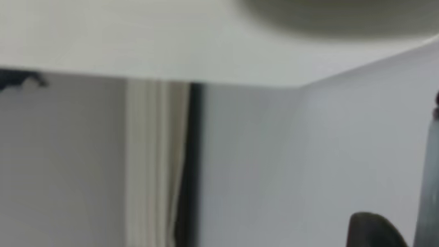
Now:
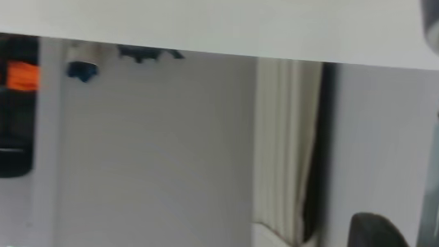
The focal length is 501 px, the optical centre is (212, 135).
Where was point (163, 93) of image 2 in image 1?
[27, 122]
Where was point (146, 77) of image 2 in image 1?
[8, 105]
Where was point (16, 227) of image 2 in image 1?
out of view
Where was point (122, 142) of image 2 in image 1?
out of view
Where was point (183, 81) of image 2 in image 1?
[49, 109]
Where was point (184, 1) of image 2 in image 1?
[46, 16]
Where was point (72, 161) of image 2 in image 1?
out of view
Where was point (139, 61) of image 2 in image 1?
[0, 88]
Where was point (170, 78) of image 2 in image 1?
[35, 106]
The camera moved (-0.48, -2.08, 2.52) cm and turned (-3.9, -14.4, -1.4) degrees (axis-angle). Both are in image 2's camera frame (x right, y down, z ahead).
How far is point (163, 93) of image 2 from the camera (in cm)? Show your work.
Match in image 1: (27, 122)
Lens distortion: small
Without the rotation = (27, 122) rotated by (3.9, 14.4, 1.4) degrees = (161, 87)
Disparity in y = 87 - 93 = -6 px, too small to triangulate
Depth ~ 145.6 cm
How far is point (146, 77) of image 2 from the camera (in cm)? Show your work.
Match in image 1: (8, 105)
Lens distortion: small
Without the rotation = (8, 105) rotated by (3.9, 14.4, 1.4) degrees = (144, 70)
Disparity in y = 70 - 77 = -7 px, too small to triangulate
Depth ~ 144.7 cm
